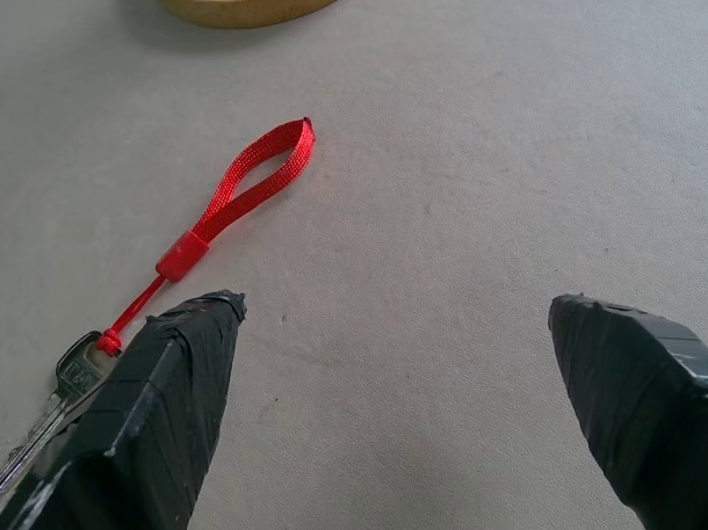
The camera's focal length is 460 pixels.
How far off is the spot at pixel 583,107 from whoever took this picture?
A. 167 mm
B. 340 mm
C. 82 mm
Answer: A
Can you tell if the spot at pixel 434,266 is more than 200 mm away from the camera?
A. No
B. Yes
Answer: A
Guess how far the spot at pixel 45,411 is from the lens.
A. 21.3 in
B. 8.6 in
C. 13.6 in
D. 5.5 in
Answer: D
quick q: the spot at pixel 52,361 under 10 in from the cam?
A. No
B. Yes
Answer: B
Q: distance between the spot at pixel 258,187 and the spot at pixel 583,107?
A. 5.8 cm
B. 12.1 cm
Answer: B
